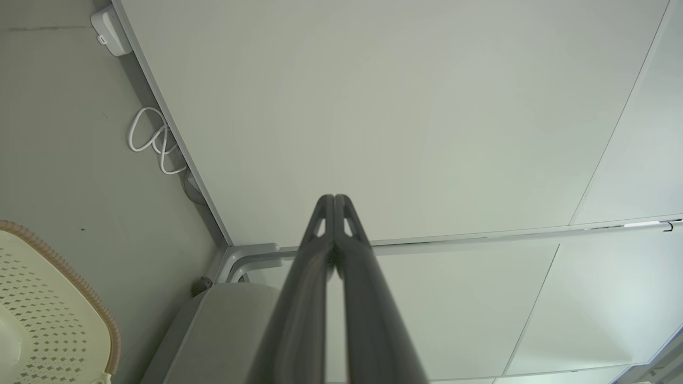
Question: Find the depth of the spot at [478, 249].
Answer: 92.0 cm

Question: Does the camera see the spot at [155, 89] at a greater distance than the spot at [225, 268]? True or false?
Answer: false

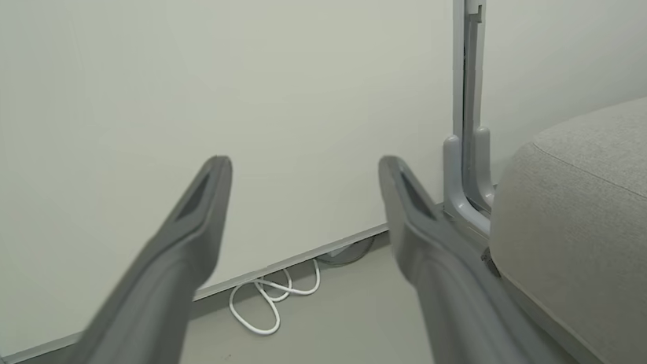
Question: Find the depth of the spot at [373, 158].
Answer: 78.0 cm

Question: Does the camera see the spot at [118, 306] at a greater distance than the spot at [498, 52]? True or false?
Answer: false

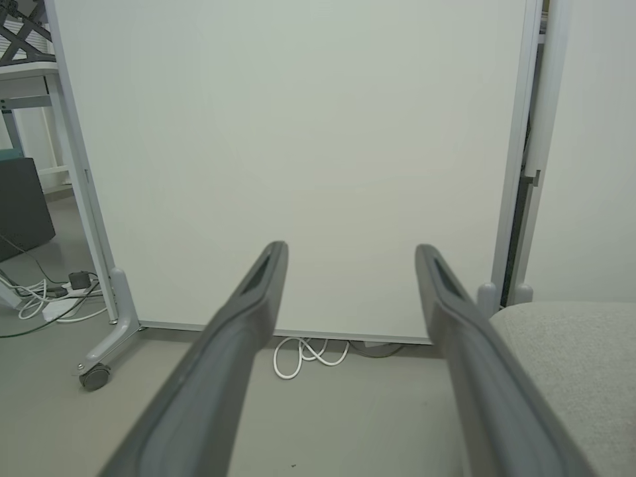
Question: Find the depth of the spot at [75, 320].
Answer: 114.1 cm

Question: Does the camera see the spot at [24, 93] at a greater distance than the spot at [495, 386]? True or false?
Answer: true

